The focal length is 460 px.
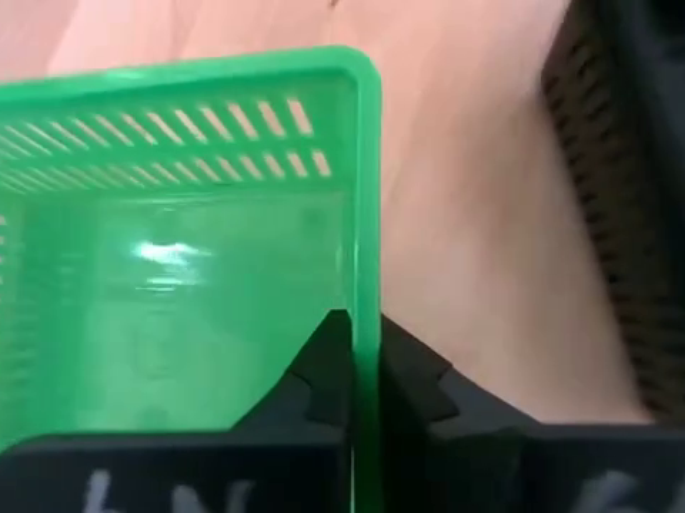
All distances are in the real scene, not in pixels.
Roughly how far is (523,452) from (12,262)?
18.1 centimetres

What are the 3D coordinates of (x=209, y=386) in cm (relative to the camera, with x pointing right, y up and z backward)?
(-4.6, -4.5, -15.5)

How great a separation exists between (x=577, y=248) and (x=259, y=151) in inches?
4.60

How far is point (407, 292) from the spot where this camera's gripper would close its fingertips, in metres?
0.06

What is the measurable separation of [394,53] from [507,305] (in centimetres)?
10.3

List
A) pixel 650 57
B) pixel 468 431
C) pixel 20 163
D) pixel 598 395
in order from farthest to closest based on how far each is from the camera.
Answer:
pixel 598 395 → pixel 20 163 → pixel 650 57 → pixel 468 431

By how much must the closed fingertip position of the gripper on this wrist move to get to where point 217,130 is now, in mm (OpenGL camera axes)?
(-35, 51, -6)

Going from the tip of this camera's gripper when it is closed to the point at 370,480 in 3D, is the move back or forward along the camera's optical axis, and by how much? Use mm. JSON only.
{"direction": "back", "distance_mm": 30}

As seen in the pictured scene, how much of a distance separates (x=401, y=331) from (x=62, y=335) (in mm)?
134

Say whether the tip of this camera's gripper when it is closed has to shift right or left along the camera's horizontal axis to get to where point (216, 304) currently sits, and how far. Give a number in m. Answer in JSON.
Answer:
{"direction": "left", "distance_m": 0.047}

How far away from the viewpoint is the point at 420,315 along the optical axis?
16.4cm

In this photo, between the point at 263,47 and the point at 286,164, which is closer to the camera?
the point at 286,164

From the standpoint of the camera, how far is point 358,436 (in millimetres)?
80

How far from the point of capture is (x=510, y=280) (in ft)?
0.55

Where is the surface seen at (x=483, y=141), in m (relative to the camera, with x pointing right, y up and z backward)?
(0.052, 0.043, -0.175)

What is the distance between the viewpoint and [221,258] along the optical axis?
0.16m

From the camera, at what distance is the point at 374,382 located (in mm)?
82

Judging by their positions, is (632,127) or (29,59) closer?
(632,127)

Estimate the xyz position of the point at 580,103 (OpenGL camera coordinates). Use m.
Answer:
(0.072, 0.047, -0.146)

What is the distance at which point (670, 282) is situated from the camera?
0.12m

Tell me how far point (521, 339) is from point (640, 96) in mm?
84

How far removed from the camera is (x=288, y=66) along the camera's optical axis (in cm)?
9.2

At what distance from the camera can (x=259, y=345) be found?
155 mm

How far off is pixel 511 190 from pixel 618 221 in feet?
0.13

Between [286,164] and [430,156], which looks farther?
[430,156]

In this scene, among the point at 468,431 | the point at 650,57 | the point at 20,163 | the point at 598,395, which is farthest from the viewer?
the point at 598,395

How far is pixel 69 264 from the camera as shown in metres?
0.16
